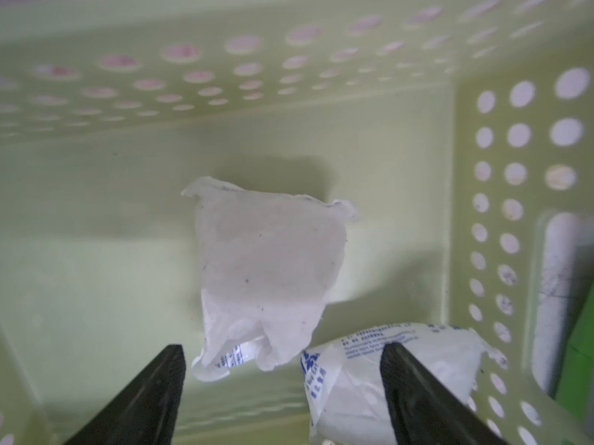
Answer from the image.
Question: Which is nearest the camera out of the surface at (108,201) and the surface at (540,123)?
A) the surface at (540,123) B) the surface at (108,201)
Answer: A) the surface at (540,123)

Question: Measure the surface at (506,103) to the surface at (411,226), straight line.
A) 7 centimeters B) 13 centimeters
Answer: A) 7 centimeters

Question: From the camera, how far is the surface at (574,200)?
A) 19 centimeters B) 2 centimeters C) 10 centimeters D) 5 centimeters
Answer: C) 10 centimeters

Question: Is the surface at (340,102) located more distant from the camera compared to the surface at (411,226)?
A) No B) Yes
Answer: A) No

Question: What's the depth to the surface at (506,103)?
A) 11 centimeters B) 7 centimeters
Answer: A) 11 centimeters

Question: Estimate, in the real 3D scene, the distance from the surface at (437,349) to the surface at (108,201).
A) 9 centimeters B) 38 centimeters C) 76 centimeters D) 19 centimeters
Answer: D) 19 centimeters

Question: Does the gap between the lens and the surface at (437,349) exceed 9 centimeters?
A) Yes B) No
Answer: A) Yes

